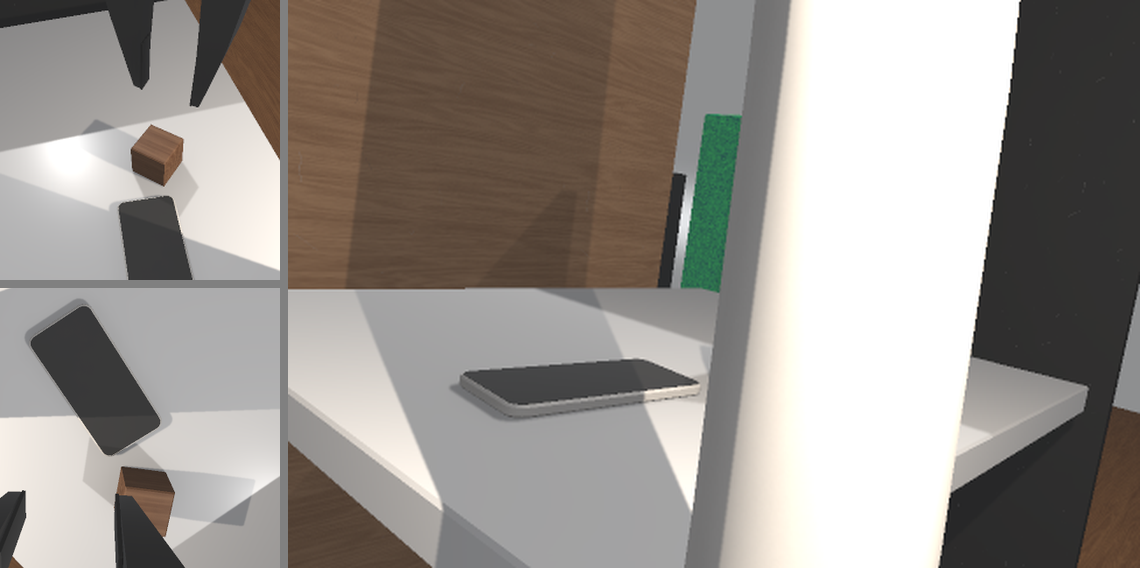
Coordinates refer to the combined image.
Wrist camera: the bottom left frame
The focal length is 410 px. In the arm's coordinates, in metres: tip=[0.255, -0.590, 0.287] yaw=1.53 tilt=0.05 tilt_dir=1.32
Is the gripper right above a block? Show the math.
Block: at (149, 494)
Where the gripper would land: (78, 366)
Offset right in the image ≈ 0.074 m
Offset up in the image ≈ -0.121 m
Image right, in the arm's axes = (cos(yaw), sin(yaw)) = (cos(1.53), sin(1.53)) = (0.041, 0.999)
Image up, in the arm's axes = (-sin(yaw), cos(yaw)) = (-0.999, 0.041)
Move = offset right × image right + offset up × image up = 0.074 × (0.041, 0.999) + (-0.121) × (-0.999, 0.041) = (0.124, 0.069) m
Goal = tip + move = (0.255, -0.590) + (0.124, 0.069) = (0.379, -0.521) m
Distance to move = √(0.124² + 0.069²) = 0.142 m
Lined up (within 0.02 m)? 0.142 ≥ 0.02, so no
